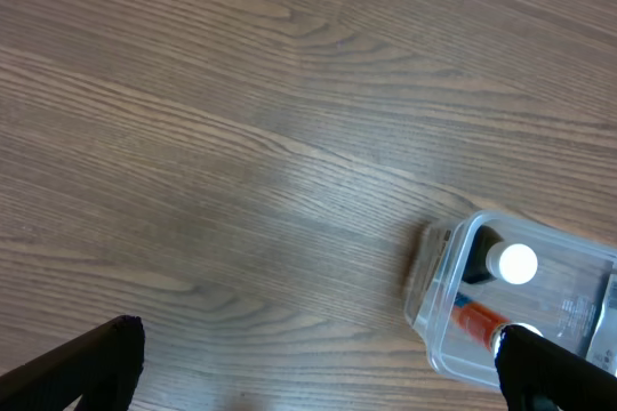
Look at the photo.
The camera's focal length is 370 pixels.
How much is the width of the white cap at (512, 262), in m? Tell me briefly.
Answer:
About 0.04 m.
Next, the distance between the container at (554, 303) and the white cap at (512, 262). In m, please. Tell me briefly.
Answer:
That's roughly 0.18 m.
